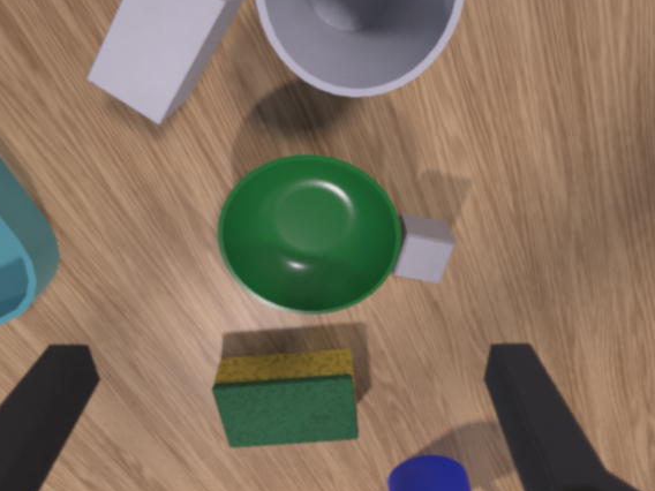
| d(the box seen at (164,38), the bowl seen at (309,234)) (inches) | 5.9 |
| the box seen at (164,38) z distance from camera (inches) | 8.4 |
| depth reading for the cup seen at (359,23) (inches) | 10.2 |
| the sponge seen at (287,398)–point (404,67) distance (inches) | 10.2 |
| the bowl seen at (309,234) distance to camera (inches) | 12.7 |
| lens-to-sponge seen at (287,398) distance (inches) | 14.1 |
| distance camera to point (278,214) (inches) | 12.5 |
